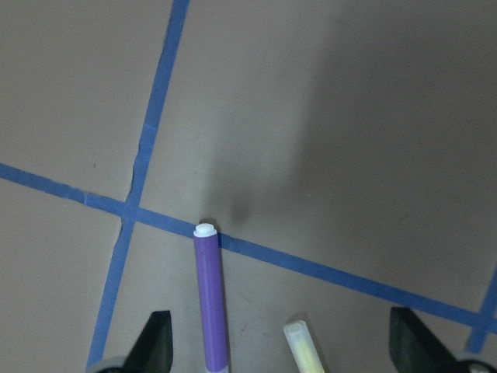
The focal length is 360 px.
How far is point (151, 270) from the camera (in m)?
0.24
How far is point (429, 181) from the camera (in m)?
0.22
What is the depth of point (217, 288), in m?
0.23
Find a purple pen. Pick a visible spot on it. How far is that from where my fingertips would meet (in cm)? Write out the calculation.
Where the fingertips would meet: pixel (278, 317), depth ≈ 16.0 cm
Purple pen: pixel (207, 254), depth ≈ 22.7 cm
Ahead = object depth - fingertip depth = 22.7 - 16.0 = 6.7 cm
Right of the fingertips ≈ -4.0 cm
Down from the fingertips ≈ -1.5 cm
Straight-line distance = √(ahead² + right² + down²) = √(6.7² + (-4.0)² + (-1.5)²) = 7.9 cm
